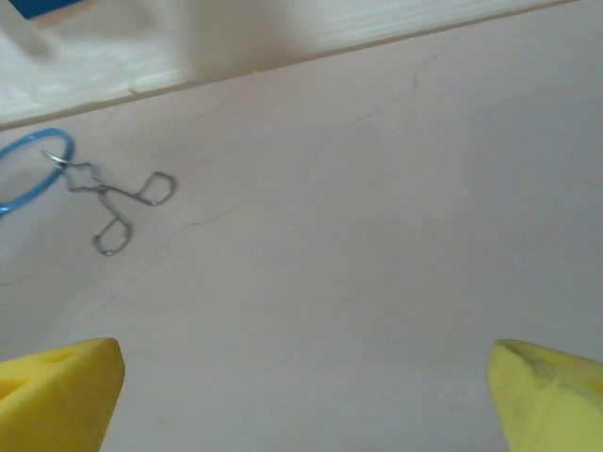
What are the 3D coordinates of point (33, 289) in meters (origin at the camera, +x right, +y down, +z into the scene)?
(-0.273, 0.065, 0.375)

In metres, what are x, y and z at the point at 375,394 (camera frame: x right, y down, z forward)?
(0.045, 0.099, 0.218)

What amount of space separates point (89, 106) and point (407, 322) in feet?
1.922

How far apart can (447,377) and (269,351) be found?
0.114 meters

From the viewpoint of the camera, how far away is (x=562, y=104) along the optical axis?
0.286 m

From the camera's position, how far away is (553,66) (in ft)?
1.015

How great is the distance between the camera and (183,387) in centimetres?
26.1

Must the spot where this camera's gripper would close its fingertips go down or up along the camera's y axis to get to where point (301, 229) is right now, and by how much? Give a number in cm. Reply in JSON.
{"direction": "up", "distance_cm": 3.1}

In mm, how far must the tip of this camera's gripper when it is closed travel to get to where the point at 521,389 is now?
49

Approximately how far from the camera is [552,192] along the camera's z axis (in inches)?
9.84

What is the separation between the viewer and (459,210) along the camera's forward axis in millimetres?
266

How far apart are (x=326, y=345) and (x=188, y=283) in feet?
0.437

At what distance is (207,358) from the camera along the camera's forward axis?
26.7cm

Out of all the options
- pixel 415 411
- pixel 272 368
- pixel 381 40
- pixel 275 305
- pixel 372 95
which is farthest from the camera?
pixel 381 40

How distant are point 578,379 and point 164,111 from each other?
0.507 meters

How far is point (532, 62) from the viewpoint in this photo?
0.319 meters

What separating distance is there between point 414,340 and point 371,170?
0.145m

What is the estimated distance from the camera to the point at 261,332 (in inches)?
10.40

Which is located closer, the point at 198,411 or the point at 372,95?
the point at 198,411

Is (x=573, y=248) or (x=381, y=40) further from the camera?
(x=381, y=40)

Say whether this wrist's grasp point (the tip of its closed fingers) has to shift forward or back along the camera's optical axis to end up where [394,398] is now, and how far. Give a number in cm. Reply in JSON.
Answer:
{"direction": "forward", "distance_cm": 11.9}

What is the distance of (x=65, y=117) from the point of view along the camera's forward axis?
0.578m

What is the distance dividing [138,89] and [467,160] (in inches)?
18.63

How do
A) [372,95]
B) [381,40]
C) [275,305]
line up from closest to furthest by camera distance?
[275,305], [372,95], [381,40]

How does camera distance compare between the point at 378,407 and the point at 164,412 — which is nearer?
the point at 378,407

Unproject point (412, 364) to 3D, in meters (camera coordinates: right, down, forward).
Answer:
(0.067, 0.083, 0.220)

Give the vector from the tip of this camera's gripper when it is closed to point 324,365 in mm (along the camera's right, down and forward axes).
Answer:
(15, 56, 143)
